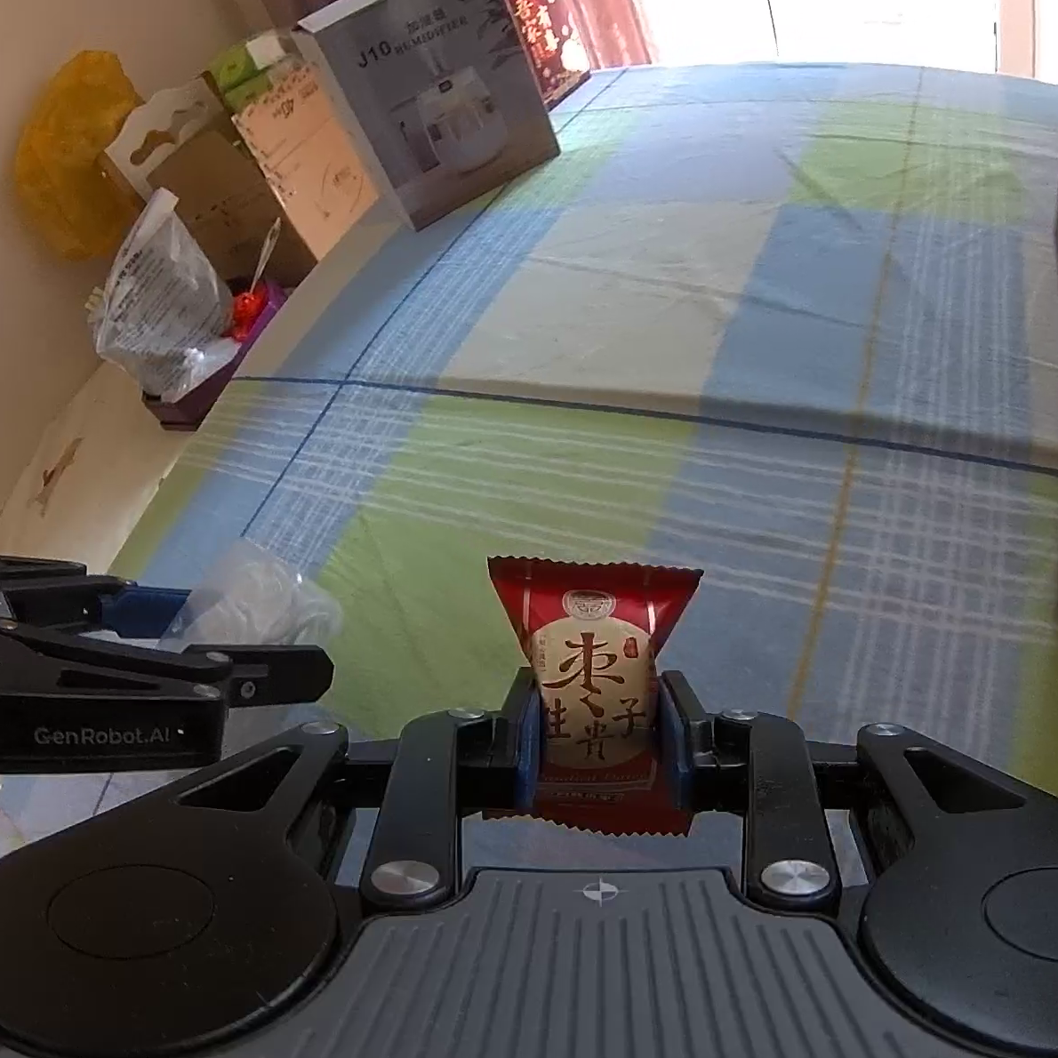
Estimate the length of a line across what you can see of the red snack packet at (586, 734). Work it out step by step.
True size: about 5.8 cm
Edges: (582, 827), (594, 565)
Apparent size = sqrt((594 - 582)^2 + (827 - 565)^2) = 262 px
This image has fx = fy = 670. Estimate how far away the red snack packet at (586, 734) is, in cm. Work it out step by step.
Depth = focal length * true size / apparent size = 670 * 5.8 / 262 = 14.8 cm
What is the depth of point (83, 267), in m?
1.179
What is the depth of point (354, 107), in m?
0.368
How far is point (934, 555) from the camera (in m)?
0.223
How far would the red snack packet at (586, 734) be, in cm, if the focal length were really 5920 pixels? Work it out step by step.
Depth = focal length * true size / apparent size = 5920 * 5.8 / 262 = 131.1 cm
